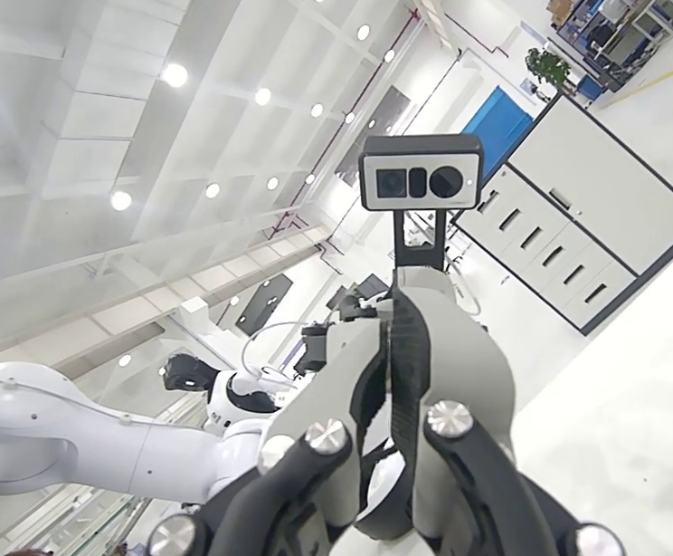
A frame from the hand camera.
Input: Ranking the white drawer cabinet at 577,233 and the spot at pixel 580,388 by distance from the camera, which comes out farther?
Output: white drawer cabinet at 577,233
